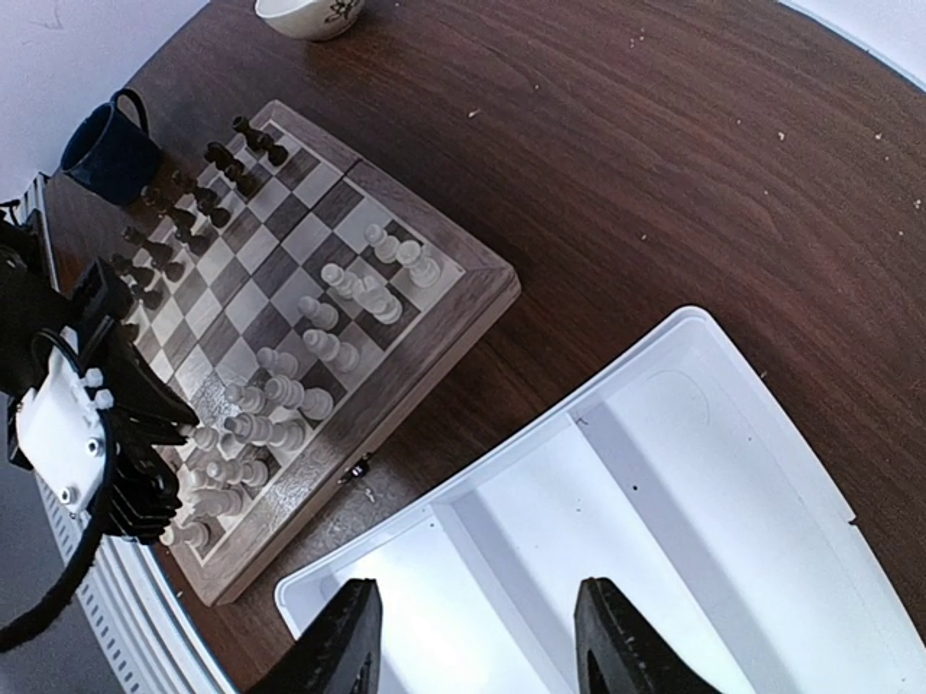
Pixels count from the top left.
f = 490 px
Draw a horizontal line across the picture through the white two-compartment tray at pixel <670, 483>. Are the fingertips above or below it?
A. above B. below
B. below
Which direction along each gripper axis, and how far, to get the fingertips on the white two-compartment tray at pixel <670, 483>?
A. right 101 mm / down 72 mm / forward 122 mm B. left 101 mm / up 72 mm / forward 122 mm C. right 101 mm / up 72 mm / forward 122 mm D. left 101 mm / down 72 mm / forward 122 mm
A. right 101 mm / down 72 mm / forward 122 mm
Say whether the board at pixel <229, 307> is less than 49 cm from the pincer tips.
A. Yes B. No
A. Yes
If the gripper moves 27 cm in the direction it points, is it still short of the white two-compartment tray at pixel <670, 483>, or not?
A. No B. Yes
A. No
